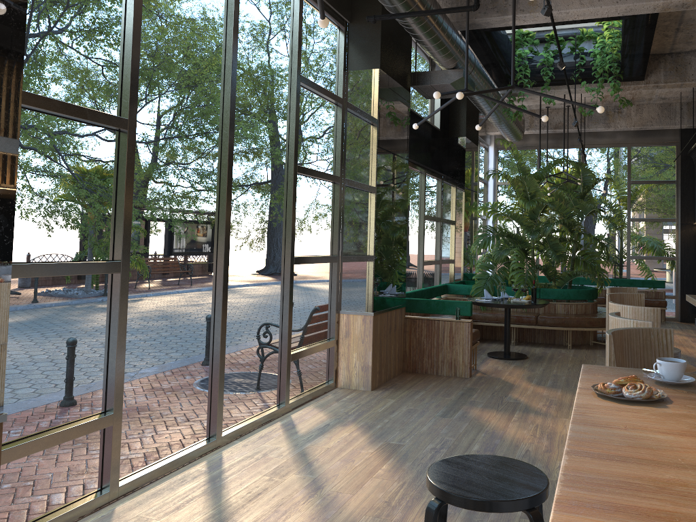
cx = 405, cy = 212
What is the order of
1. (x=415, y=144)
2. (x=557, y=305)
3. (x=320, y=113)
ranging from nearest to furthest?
(x=320, y=113)
(x=415, y=144)
(x=557, y=305)

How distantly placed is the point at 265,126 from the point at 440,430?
2836 mm

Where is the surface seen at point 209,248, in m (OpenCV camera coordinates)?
(-1.39, 0.25, 4.27)

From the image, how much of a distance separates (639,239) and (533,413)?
8683 millimetres

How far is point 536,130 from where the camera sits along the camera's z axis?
1298cm

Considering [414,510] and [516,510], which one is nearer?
[516,510]

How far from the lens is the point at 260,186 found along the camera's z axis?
4895 millimetres

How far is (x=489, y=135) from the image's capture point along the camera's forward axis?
13.8m

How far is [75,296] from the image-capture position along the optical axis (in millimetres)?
3192

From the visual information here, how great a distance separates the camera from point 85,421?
322cm

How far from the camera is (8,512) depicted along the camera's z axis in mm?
2845

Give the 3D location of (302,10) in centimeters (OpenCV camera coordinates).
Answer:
(-93, -182, 542)

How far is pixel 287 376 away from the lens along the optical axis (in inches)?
205

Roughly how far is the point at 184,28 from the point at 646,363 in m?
3.43

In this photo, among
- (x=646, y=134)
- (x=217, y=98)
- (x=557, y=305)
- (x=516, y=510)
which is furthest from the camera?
(x=646, y=134)

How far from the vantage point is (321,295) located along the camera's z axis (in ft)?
19.6

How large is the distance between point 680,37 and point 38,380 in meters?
8.50

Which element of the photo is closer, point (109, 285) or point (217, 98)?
point (109, 285)

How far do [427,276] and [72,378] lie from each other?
662 centimetres

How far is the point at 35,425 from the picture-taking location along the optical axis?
117 inches

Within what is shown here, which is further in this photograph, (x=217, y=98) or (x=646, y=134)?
(x=646, y=134)

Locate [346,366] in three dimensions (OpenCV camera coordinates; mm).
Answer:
(-593, 1564, 6131)

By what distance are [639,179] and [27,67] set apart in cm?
1230
